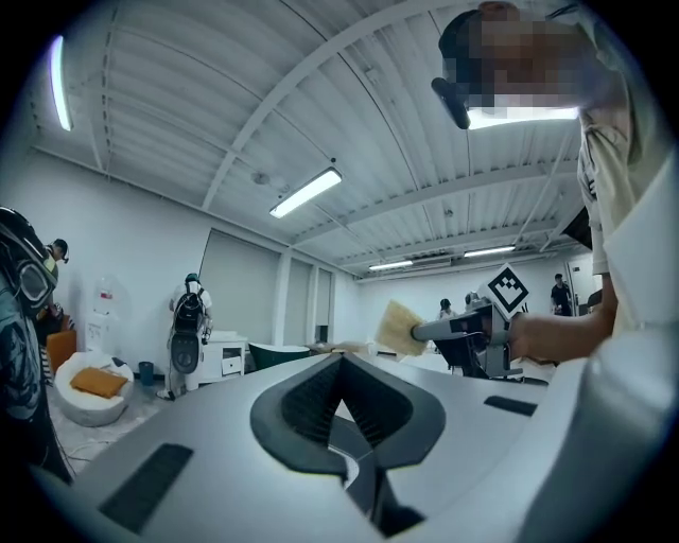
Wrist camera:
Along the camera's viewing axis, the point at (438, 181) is 174 cm out.
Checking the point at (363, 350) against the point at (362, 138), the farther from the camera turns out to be the point at (363, 350).
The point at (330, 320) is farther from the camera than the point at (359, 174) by 269 cm.
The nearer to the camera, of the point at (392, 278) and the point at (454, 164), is the point at (454, 164).
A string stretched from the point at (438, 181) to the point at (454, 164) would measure 32 cm.
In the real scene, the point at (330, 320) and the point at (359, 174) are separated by 379 cm, point to point.
